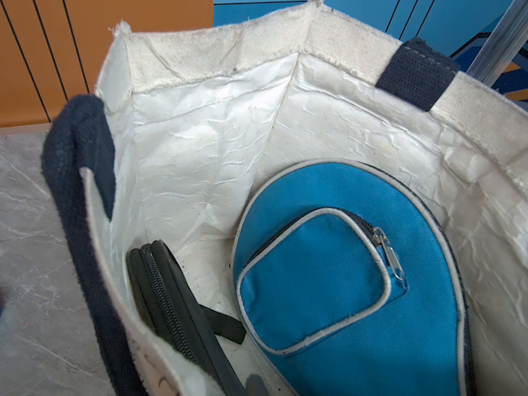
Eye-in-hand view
Which side of the photo is the navy strap at [417, 75] not on, left or right?
Answer: left
Someone sees this photo reflected in a mirror. Which half, left or right, should they look at to find the navy strap at [417, 75]?
Answer: left
